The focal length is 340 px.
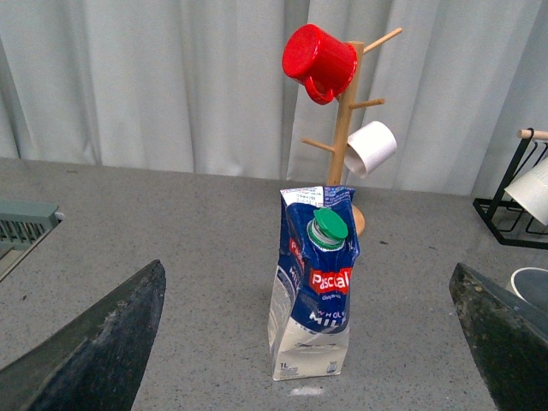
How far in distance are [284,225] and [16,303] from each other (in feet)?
1.208

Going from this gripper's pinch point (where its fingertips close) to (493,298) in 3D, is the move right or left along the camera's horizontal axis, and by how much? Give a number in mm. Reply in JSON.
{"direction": "right", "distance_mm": 43}

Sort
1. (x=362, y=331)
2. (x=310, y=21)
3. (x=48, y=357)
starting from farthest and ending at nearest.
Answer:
(x=310, y=21), (x=362, y=331), (x=48, y=357)

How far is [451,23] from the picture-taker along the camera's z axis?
554 mm

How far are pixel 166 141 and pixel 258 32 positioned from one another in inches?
11.09

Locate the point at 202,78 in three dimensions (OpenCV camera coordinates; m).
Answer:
(-0.133, -0.248, 0.638)

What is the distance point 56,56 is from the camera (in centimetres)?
63.1

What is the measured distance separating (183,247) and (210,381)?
22.4 centimetres

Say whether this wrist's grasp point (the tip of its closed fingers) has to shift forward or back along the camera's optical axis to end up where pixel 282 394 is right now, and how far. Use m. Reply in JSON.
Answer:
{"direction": "forward", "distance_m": 0.250}

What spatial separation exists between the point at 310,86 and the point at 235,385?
0.350 meters

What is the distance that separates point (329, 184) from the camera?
0.562m

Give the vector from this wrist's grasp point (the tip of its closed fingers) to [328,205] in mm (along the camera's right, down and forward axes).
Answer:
(37, -23, 193)

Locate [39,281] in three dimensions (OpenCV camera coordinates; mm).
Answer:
(-317, 95, 460)

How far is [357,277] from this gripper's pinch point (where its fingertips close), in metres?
0.420

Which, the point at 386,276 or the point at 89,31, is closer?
the point at 386,276

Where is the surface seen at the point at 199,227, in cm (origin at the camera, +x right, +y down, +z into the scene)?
(-12.6, 2.8, 57.7)

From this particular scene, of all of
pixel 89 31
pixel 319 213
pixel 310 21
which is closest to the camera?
pixel 319 213

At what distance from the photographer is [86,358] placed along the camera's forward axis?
6.4 cm

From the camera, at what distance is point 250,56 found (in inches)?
23.53

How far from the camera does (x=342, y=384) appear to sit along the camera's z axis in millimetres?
363

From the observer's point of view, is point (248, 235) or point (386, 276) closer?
point (386, 276)

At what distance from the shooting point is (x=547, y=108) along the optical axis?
62.4 centimetres

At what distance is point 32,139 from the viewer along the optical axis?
0.715 meters

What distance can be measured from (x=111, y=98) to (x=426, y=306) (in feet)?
2.164

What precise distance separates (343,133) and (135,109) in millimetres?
418

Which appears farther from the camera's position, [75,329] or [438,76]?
[438,76]

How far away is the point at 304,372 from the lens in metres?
0.357
